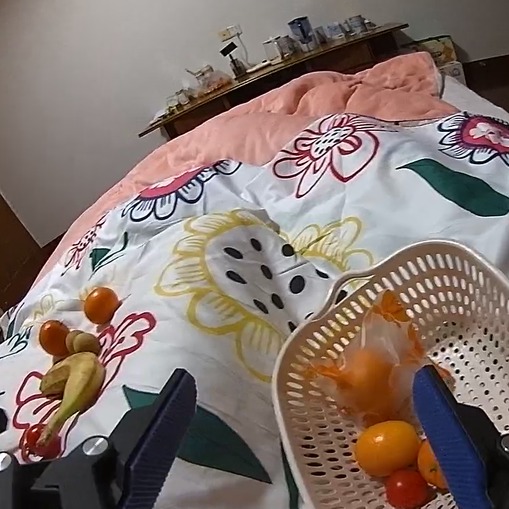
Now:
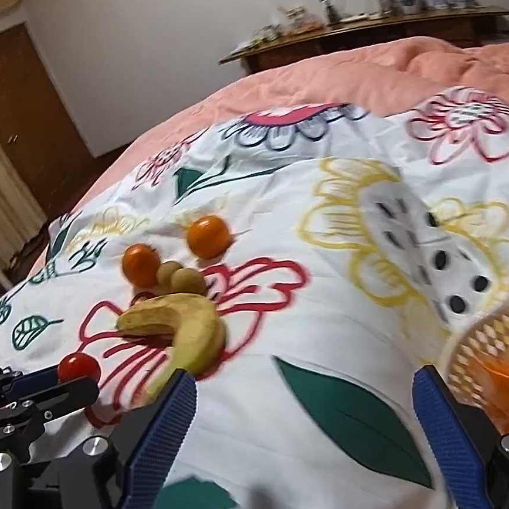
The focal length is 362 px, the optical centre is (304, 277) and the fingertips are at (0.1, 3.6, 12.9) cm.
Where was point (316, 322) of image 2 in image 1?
[154, 356]
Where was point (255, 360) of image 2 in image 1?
[112, 391]
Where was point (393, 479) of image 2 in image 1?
[212, 471]
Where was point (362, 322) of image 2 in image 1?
[190, 350]
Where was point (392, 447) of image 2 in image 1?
[216, 447]
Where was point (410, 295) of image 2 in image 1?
[249, 321]
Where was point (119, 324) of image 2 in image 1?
[41, 386]
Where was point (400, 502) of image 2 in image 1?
[218, 488]
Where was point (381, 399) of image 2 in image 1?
[206, 409]
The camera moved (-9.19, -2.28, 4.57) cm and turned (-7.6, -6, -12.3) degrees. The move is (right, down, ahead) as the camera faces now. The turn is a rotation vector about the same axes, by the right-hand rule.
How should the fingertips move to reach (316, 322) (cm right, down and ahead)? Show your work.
In image 1: (154, 356)
Lens distortion: too large to triangulate
Estimated depth ≈ 20.2 cm
Right of the camera = (x - centre x) * depth / focal length = (316 - 304) * 20.2 / 362 = 0.7 cm
Down from the camera = (y - centre y) * depth / focal length = (322 - 277) * 20.2 / 362 = 2.5 cm
From the fingertips = (right, down, depth) - fingertips = (0.7, 2.5, 20.2) - (0.1, 3.6, 12.9) = (0.6, -1.1, 7.3) cm
Would closing now pinch that exact spot? no
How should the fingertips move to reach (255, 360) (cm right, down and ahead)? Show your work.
In image 1: (112, 391)
Lens distortion: too large to triangulate
Estimated depth ≈ 18.8 cm
Right of the camera = (x - centre x) * depth / focal length = (255 - 304) * 18.8 / 362 = -2.5 cm
Down from the camera = (y - centre y) * depth / focal length = (360 - 277) * 18.8 / 362 = 4.3 cm
From the fingertips = (right, down, depth) - fingertips = (-2.5, 4.3, 18.8) - (0.1, 3.6, 12.9) = (-2.6, 0.7, 5.9) cm
Would closing now pinch that exact spot? no
